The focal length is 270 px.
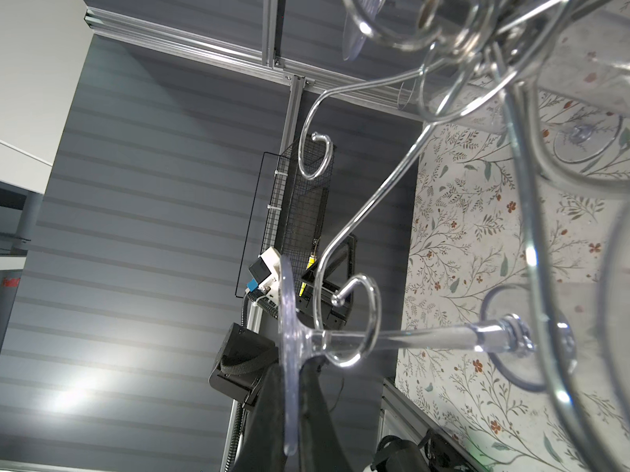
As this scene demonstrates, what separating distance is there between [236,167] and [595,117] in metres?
0.66

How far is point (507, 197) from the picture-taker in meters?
0.46

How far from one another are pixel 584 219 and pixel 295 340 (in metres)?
0.44

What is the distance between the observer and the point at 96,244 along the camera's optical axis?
611 mm

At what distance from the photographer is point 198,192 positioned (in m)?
0.67

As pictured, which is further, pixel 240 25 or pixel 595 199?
pixel 240 25

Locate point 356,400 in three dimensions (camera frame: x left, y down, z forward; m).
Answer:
(-0.105, 0.408, 0.723)

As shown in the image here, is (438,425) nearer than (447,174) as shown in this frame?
Yes

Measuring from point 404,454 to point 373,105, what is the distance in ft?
2.55

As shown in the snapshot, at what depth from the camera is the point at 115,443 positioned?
0.59 m

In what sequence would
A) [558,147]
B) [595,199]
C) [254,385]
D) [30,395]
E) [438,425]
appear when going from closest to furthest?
[254,385] < [595,199] < [558,147] < [438,425] < [30,395]

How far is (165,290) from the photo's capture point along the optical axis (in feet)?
2.09

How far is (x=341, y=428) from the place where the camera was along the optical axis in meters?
0.71

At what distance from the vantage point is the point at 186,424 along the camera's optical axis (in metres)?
0.62

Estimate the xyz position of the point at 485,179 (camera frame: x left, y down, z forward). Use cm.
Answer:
(-31.1, -9.9, 51.6)

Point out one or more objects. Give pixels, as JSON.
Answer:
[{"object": "stem", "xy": [400, 339]}]

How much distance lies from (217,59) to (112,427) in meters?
0.91

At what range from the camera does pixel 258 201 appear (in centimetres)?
70.5
